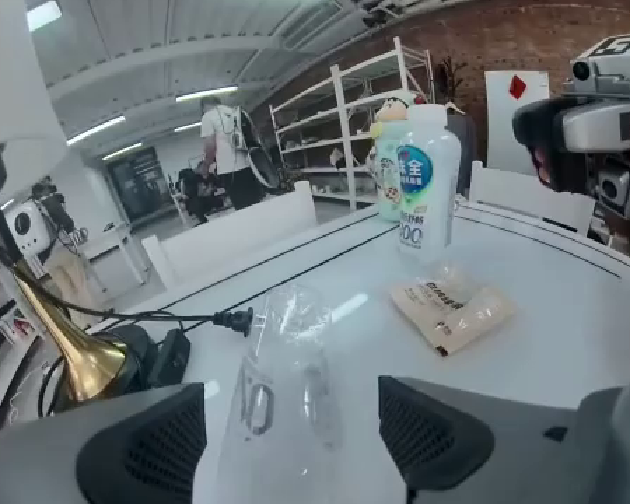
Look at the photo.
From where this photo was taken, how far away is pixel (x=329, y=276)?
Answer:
25.7 cm
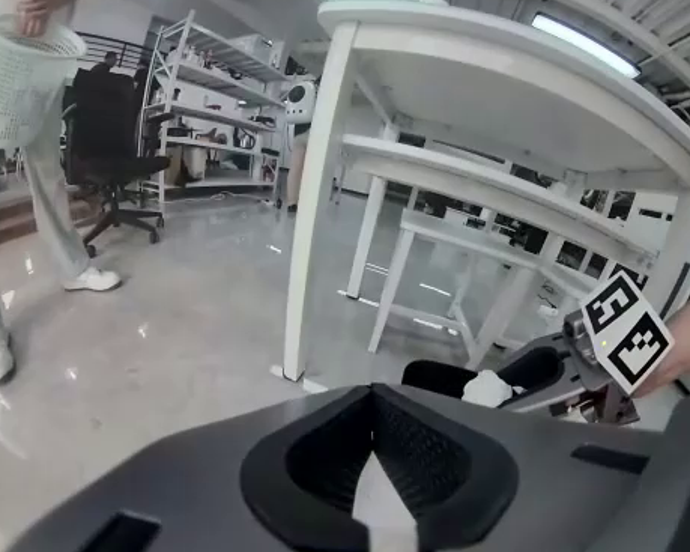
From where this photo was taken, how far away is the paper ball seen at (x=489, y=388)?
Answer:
21.1 cm
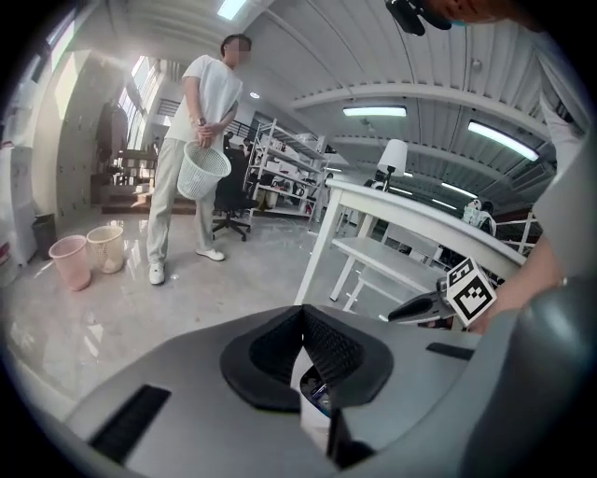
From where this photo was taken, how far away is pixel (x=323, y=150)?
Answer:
399.5 cm
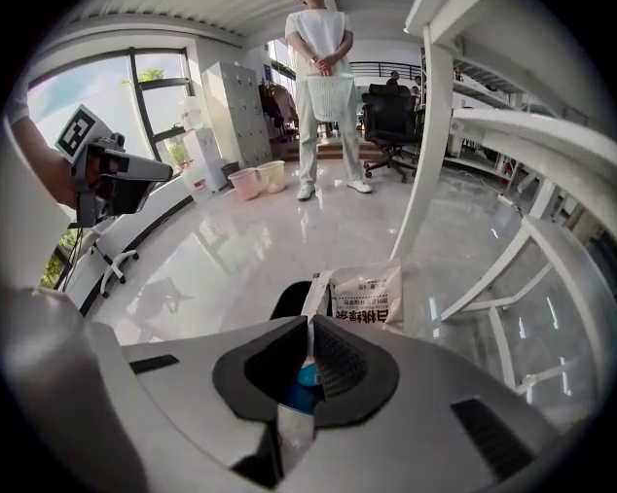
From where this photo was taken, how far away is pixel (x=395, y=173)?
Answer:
148.6 cm
